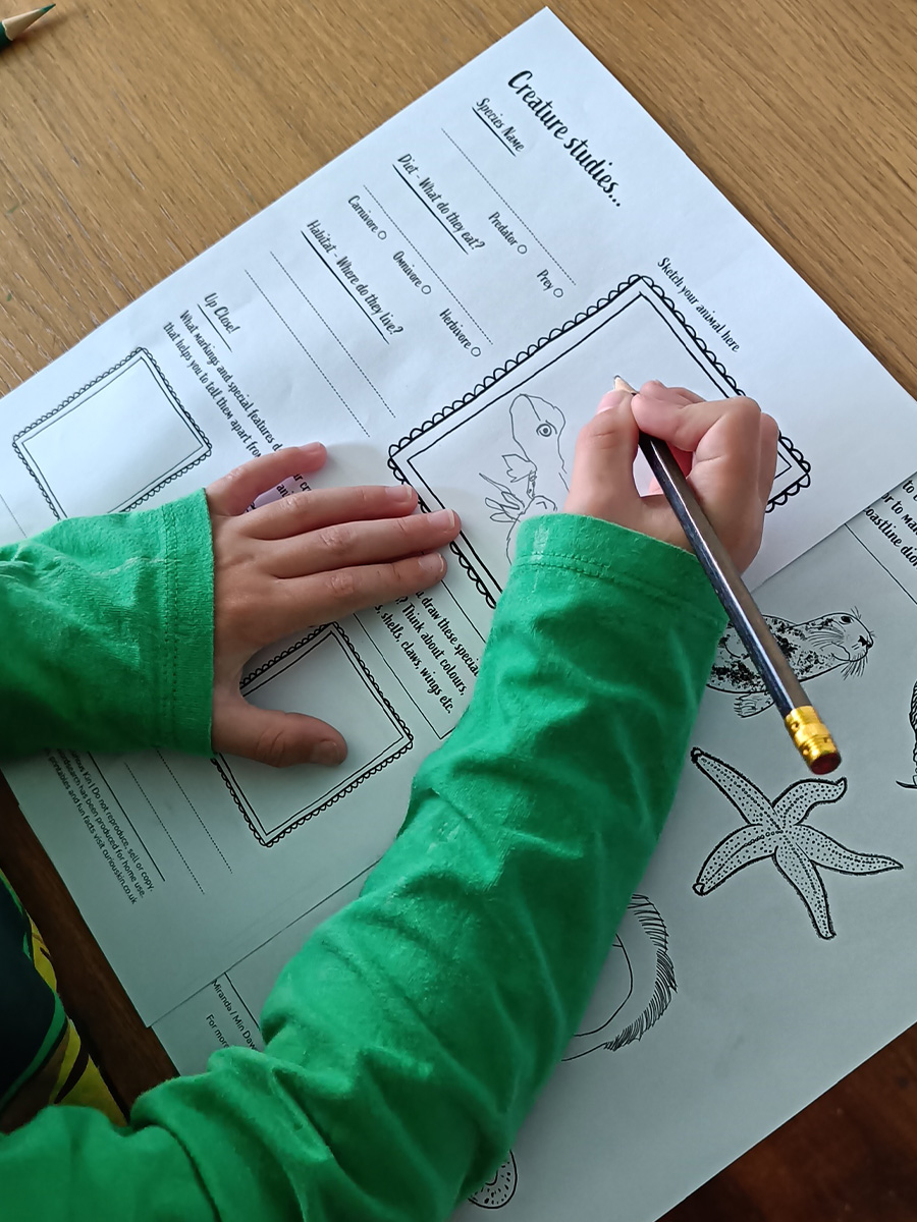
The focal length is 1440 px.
1. Give me the depth of the pencil at (740, 609).
46.2 cm.
2. Is pixel (578, 815) less than 90 cm from the camera? Return a boolean.
True
3. Looking at this photo, what's the depth of pixel (731, 1006)?
49.7 cm.
4. So how far away from us is pixel (427, 461) in this picture?
55.2 cm.
5. Depth to pixel (736, 230), please.
54.5 cm.
